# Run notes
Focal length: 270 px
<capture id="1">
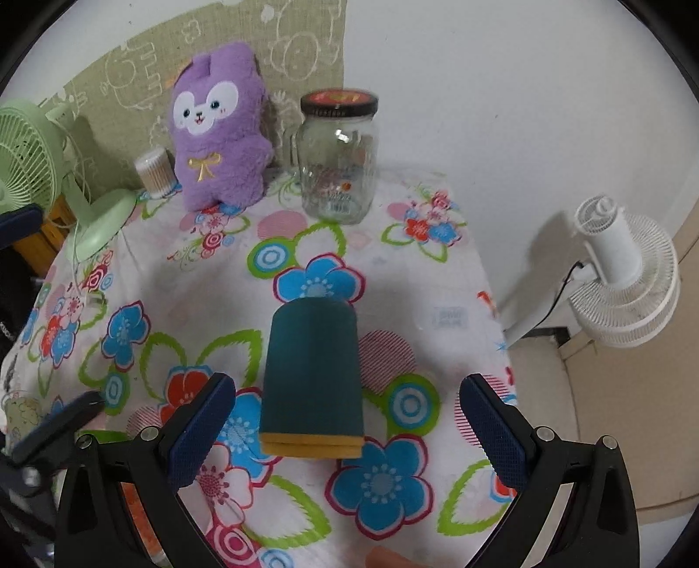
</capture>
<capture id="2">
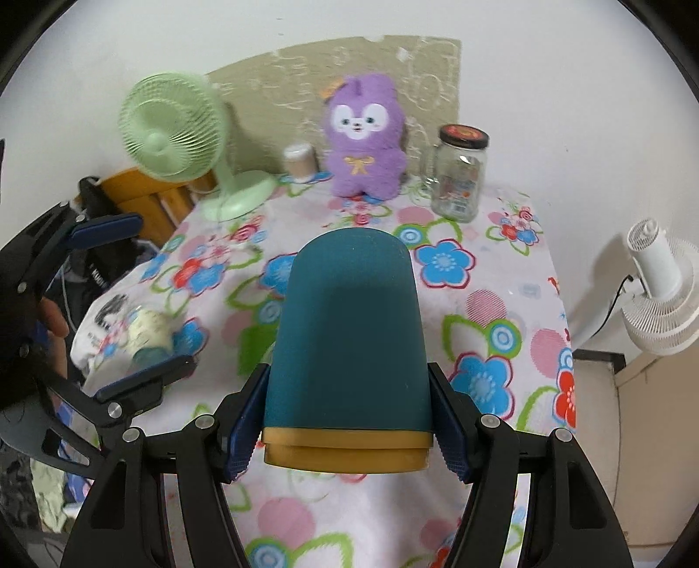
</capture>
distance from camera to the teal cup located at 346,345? The teal cup located at 346,345 has a depth from the camera of 8.8 cm.
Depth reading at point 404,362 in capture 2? Point 404,362 in capture 2 lies at roughly 8.9 cm from the camera.
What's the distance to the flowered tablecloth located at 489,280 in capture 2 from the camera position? From where the picture was taken, the flowered tablecloth located at 489,280 in capture 2 is about 31.5 cm away.
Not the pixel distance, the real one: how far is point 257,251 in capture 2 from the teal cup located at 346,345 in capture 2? The teal cup located at 346,345 in capture 2 lies at a distance from point 257,251 in capture 2 of about 35.3 cm.
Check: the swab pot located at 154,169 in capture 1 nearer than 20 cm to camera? No.
